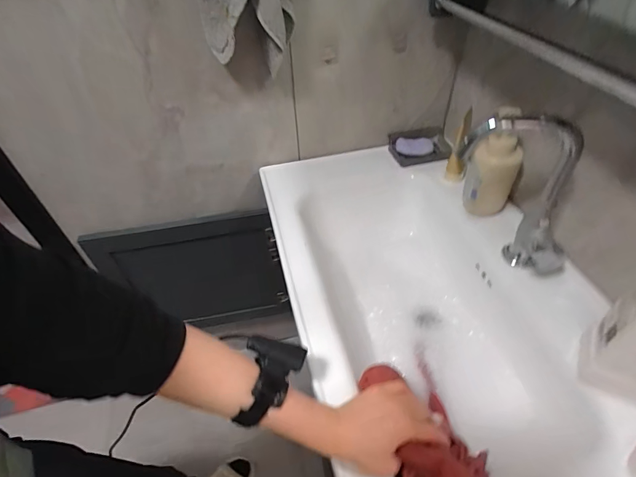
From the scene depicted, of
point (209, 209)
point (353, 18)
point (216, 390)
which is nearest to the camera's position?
point (216, 390)

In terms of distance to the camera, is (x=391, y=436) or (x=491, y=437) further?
(x=491, y=437)

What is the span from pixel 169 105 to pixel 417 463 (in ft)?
2.39

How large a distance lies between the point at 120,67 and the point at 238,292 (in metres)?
0.64

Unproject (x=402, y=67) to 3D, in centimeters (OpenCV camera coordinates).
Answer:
(18.2, -36.7, 78.0)

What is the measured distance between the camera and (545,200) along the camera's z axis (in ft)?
1.78

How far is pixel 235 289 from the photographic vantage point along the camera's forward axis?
3.490 feet

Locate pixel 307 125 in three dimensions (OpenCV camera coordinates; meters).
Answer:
(-0.023, -0.253, 0.812)

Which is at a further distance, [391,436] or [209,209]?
[209,209]

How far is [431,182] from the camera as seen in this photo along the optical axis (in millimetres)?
802

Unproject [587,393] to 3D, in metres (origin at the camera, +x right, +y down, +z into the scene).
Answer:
(0.363, 0.209, 0.488)

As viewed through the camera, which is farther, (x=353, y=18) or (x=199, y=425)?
(x=199, y=425)

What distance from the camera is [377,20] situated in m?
0.69

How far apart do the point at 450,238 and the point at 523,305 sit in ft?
0.66

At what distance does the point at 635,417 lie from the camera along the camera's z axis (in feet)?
1.46

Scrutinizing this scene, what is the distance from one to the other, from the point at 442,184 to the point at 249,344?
0.56 meters

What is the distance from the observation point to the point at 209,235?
0.89 meters

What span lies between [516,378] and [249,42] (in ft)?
2.29

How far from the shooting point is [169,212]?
0.87 m

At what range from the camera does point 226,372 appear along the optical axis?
0.36 meters

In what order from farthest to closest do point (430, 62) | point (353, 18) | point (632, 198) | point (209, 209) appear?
point (209, 209) > point (430, 62) > point (353, 18) > point (632, 198)

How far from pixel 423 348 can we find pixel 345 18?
626mm

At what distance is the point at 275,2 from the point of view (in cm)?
54.7
